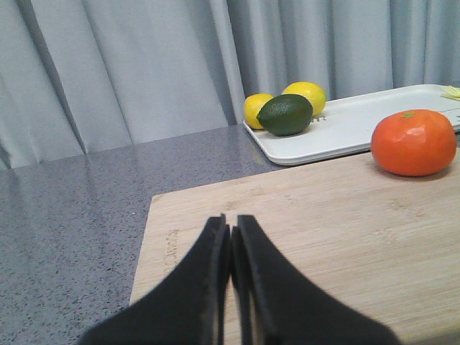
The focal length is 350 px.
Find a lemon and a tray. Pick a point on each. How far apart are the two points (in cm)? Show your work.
Lemon: pixel (254, 102), depth ≈ 59.6 cm
Tray: pixel (341, 132), depth ≈ 53.0 cm
Gap across the image ≈ 13.7 cm
Depth gap = 59.6 − 53.0 = 6.6 cm
Total distance = √(gap across the image² + depth gap²) = √(13.7² + 6.6²) = 15.2 cm
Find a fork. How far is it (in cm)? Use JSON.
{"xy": [448, 89], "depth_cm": 63.2}
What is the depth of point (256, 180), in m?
0.379
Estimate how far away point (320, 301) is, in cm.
6.9
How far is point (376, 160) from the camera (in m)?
0.340
